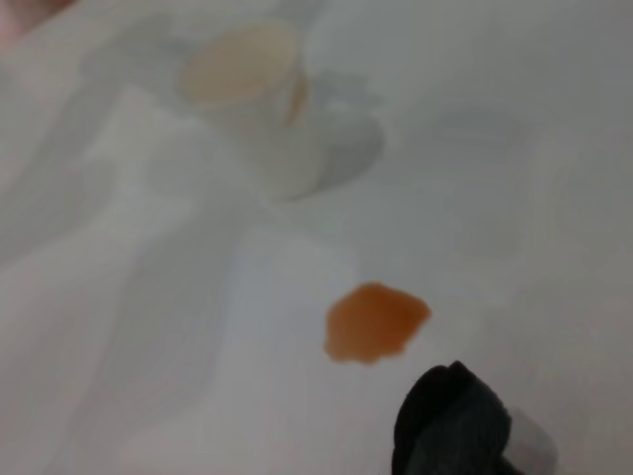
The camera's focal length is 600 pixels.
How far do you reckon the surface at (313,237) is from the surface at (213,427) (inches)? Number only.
4.4
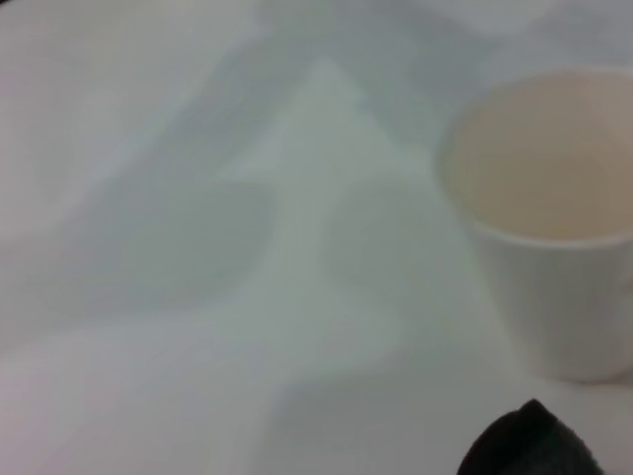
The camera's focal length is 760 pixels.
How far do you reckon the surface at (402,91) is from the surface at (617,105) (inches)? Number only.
6.5
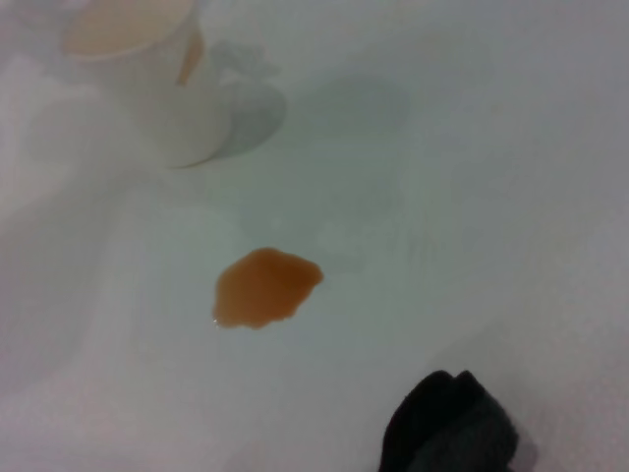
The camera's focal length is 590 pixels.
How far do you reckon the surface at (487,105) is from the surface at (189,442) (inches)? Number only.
8.4
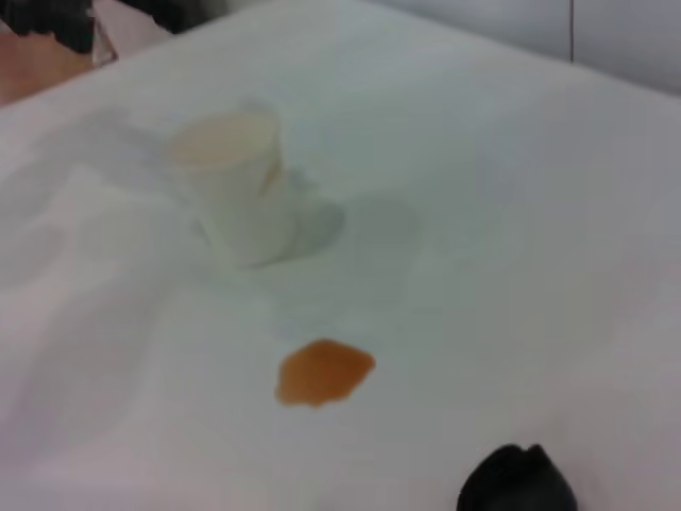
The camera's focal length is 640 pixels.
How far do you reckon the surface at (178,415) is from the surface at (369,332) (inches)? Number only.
4.2
